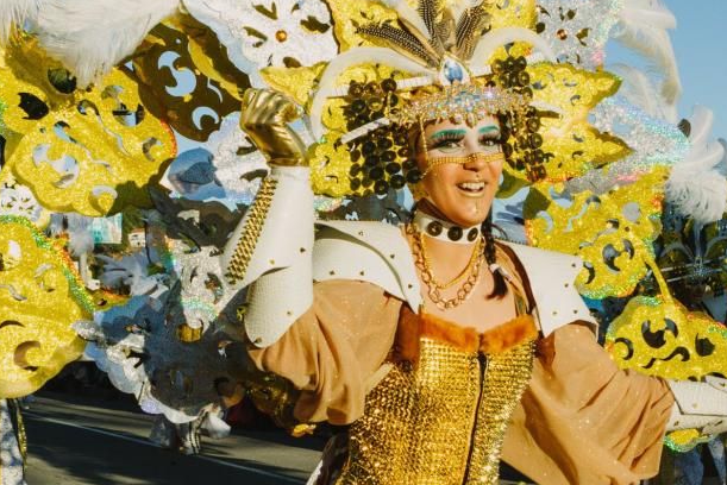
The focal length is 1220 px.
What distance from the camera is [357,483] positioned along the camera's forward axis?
10.7 ft

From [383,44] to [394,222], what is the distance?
41.6 inches

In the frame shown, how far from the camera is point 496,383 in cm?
333

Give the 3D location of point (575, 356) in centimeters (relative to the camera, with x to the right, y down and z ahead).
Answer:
(61, 33, 357)

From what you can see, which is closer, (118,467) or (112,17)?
(112,17)

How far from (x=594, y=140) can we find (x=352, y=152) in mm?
1043

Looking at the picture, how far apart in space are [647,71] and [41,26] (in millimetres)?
2152

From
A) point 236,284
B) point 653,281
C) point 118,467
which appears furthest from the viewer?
point 118,467

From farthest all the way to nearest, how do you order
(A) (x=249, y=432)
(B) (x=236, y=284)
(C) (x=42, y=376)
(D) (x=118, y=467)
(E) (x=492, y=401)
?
1. (A) (x=249, y=432)
2. (D) (x=118, y=467)
3. (C) (x=42, y=376)
4. (E) (x=492, y=401)
5. (B) (x=236, y=284)

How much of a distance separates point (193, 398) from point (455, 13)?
1452 millimetres

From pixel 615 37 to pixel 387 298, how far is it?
1.61 metres

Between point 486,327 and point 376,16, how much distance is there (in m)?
0.96

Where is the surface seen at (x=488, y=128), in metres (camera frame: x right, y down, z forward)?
(0.34, -0.31, 3.30)

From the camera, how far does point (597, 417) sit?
362 cm

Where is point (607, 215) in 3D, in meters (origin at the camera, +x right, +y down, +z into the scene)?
(0.89, -0.10, 4.50)

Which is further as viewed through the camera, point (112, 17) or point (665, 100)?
point (665, 100)

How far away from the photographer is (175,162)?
4303 mm

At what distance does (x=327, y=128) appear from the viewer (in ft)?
11.4

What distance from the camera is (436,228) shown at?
339 centimetres

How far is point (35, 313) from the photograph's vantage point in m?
3.96

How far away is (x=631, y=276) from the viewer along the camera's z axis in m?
4.47

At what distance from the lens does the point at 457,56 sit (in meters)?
3.46

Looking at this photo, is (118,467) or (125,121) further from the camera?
(118,467)
